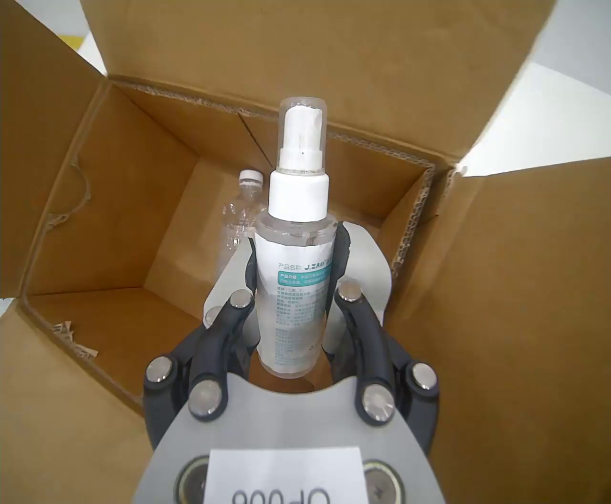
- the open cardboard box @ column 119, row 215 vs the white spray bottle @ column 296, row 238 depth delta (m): 0.18
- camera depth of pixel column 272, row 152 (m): 0.22
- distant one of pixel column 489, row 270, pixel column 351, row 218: pixel column 351, row 218
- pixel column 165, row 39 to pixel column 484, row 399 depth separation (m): 0.08
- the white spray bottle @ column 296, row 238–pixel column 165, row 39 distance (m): 0.18
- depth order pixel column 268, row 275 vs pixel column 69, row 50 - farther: pixel column 69, row 50
